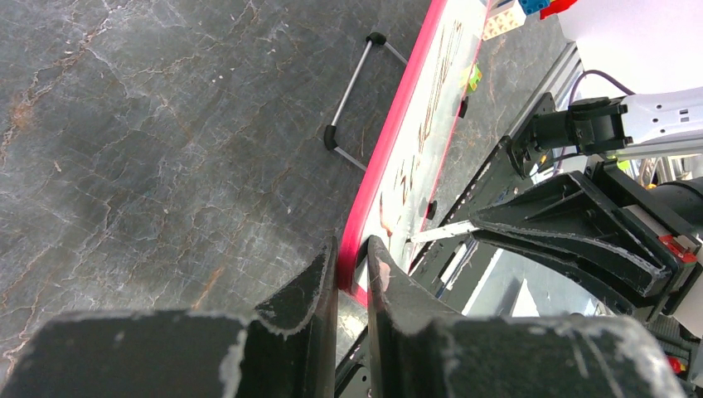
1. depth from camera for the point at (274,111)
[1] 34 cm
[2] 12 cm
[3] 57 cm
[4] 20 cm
[1]
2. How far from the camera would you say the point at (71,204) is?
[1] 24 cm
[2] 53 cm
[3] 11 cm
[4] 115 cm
[1]
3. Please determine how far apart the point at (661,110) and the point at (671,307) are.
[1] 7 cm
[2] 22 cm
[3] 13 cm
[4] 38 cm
[4]
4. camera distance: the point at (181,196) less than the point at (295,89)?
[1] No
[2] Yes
[2]
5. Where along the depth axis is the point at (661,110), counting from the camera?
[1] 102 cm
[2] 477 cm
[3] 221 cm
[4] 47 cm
[4]
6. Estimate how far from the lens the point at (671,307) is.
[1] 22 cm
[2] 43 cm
[1]
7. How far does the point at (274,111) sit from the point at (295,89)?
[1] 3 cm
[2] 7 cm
[1]
